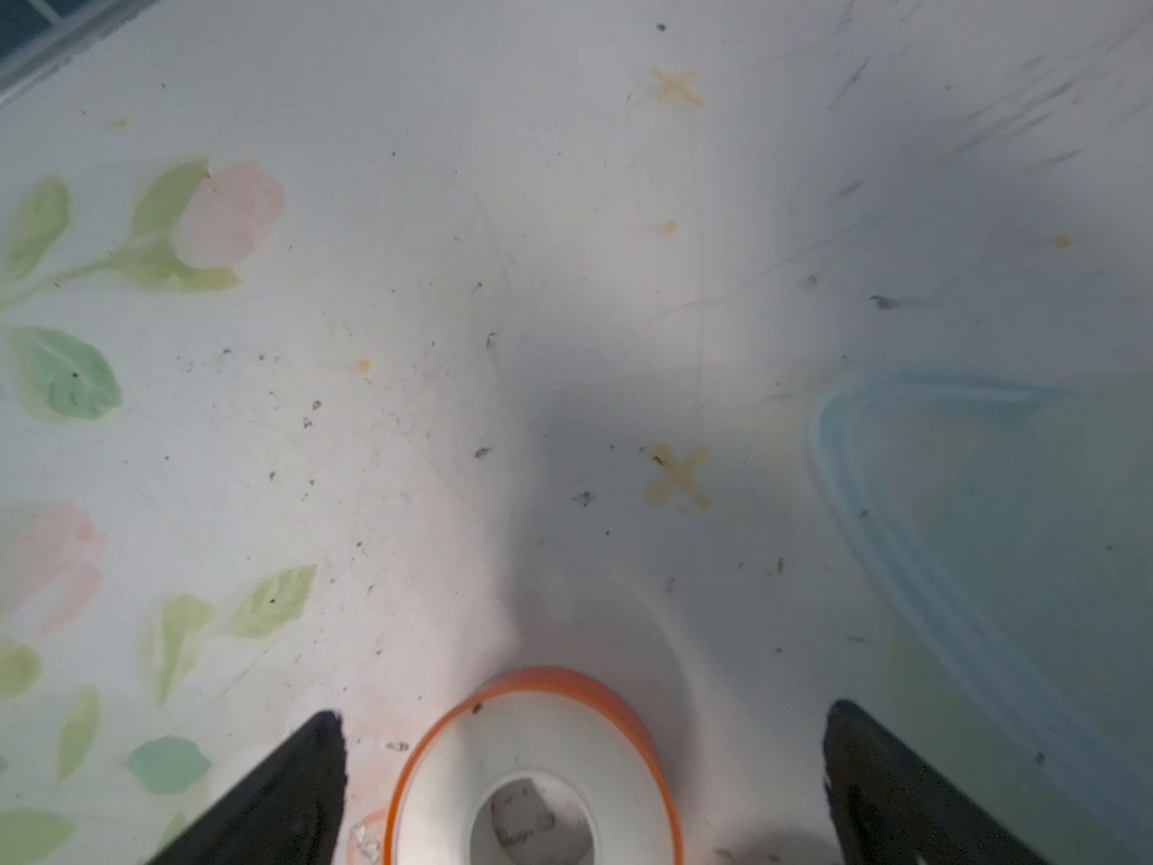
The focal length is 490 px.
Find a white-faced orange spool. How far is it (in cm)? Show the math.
Pixel: (543, 722)
Endpoints: (405, 766), (660, 766)
Apparent size = 660 - 405 = 255 px
Actual size ≈ 6.8 cm
Depth = focal length * actual size / apparent size = 490 * 6.8 / 255 = 13.1 cm
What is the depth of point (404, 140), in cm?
19.5
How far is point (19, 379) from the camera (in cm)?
18.8
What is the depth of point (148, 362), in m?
0.184
